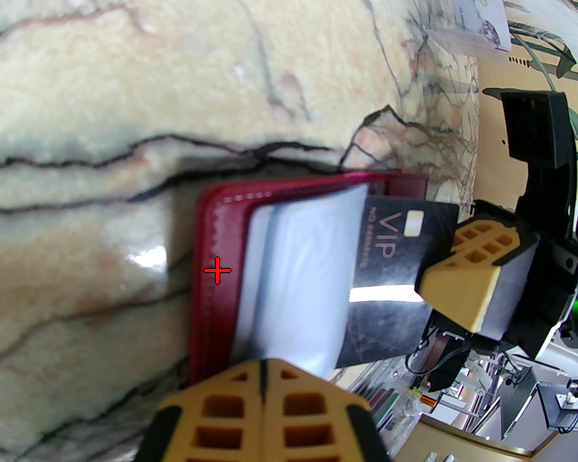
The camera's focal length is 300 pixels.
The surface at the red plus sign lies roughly four centimetres from the fingertips.
